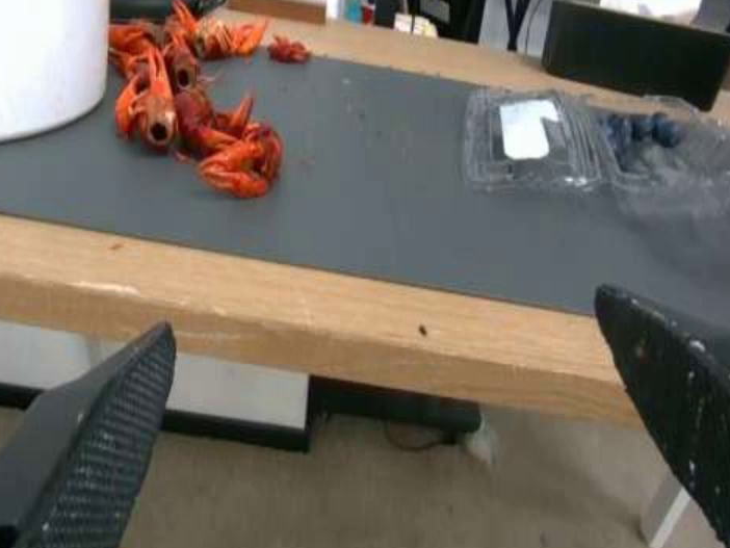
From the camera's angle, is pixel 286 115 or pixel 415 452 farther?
pixel 415 452

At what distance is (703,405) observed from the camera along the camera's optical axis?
0.086 meters

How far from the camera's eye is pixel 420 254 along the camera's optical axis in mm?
308

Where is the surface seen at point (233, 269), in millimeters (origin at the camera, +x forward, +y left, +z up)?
(266, 70, 1)

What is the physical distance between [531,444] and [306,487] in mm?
597

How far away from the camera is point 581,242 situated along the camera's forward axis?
0.354 m

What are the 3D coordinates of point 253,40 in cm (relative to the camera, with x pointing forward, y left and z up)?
(57.8, 12.9, 20.2)

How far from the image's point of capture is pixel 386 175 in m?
0.385

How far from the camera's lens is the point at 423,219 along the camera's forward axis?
340 millimetres

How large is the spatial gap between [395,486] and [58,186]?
982mm

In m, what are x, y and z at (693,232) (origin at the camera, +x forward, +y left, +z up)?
(0.398, -0.249, 0.024)

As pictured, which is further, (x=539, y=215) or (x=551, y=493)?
(x=551, y=493)

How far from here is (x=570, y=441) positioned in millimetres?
1355

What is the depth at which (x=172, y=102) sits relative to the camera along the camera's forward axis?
34.8 cm

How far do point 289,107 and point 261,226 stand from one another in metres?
0.187

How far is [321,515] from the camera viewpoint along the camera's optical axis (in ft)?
3.504

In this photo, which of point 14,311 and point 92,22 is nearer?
point 14,311

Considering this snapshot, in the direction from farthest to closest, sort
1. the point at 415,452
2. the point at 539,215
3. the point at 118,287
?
the point at 415,452
the point at 539,215
the point at 118,287

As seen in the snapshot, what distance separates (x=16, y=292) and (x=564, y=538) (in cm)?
117.1

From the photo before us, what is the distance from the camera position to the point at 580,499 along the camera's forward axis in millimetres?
1225

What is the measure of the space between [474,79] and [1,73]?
518 mm

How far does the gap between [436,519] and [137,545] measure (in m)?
0.614

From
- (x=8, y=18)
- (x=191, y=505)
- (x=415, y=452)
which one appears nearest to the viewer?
(x=8, y=18)
